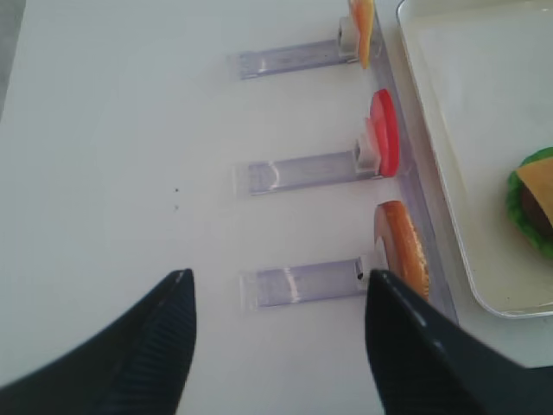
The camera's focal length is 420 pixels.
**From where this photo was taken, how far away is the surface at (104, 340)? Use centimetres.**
8.0

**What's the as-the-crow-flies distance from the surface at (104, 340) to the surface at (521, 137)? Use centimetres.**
45.6

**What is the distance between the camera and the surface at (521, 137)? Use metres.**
0.432

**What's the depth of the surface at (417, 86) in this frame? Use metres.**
0.453

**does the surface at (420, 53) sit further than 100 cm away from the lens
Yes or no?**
no

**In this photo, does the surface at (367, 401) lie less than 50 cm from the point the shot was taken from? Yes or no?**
yes

